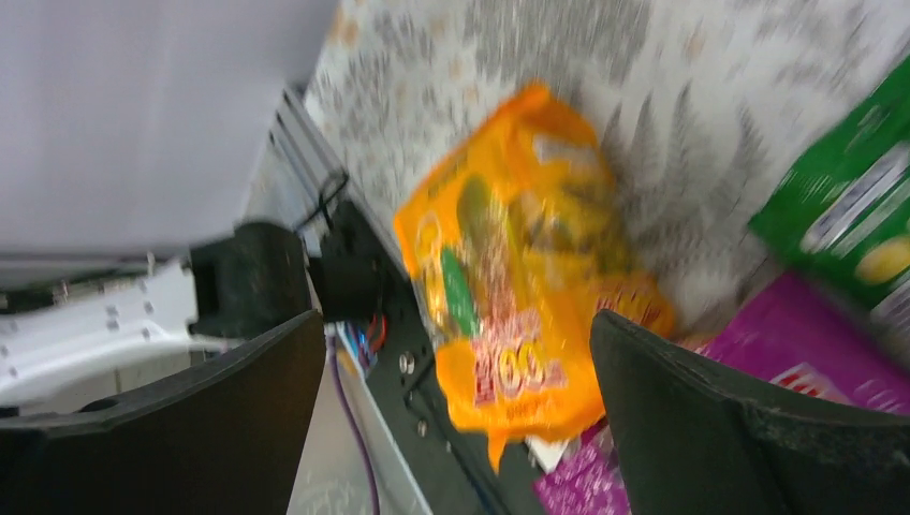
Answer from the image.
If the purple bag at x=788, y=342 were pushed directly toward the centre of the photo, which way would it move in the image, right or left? Left.
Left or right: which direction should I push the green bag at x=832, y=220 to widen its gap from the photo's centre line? Right.
